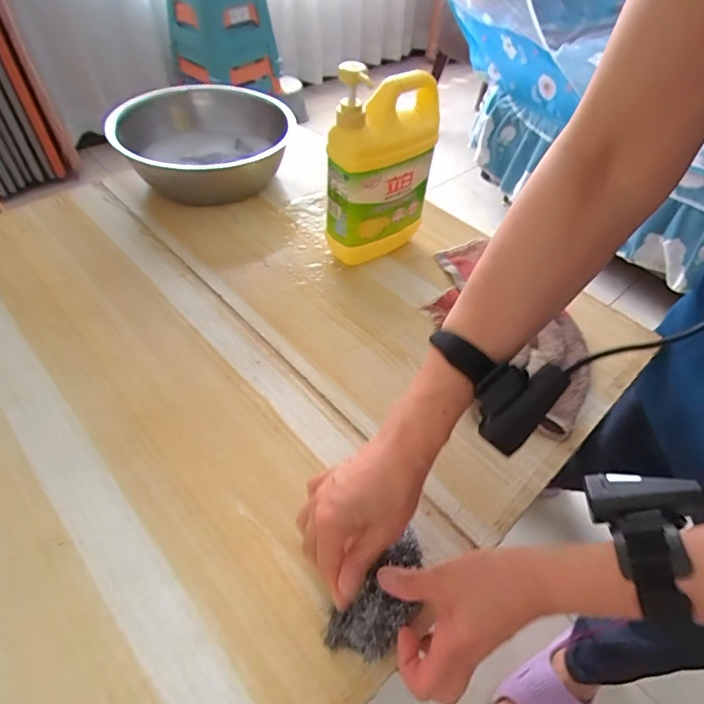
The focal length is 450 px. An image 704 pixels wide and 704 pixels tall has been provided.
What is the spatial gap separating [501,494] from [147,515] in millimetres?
332

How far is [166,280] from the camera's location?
603 mm

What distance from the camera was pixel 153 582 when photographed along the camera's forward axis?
375 mm

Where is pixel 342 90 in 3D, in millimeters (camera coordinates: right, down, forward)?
(-54, -1454, 2533)

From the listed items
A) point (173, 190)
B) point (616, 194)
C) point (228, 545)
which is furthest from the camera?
point (173, 190)

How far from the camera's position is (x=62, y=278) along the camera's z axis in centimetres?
60.3

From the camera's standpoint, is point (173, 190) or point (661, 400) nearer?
point (661, 400)

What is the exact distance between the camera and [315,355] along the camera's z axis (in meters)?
0.54

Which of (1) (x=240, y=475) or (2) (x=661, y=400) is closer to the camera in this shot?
(1) (x=240, y=475)

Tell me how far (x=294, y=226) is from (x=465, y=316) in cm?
45.5

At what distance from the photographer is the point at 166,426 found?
1.525ft

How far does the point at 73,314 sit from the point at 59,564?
1.002ft

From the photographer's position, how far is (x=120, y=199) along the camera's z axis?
733mm

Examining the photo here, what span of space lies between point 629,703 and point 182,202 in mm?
1122

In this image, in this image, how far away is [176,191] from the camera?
69.3cm

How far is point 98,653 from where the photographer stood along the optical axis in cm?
34.5

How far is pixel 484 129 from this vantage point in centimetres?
148.1

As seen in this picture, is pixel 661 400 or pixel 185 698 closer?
pixel 185 698

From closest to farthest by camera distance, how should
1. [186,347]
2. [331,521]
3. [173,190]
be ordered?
[331,521], [186,347], [173,190]

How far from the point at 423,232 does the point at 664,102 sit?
1.655 feet

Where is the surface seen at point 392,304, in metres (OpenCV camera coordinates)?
(0.054, -0.063, 0.606)

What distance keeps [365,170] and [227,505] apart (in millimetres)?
390

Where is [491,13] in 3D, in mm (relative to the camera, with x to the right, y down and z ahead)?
(454, -1104, 1484)
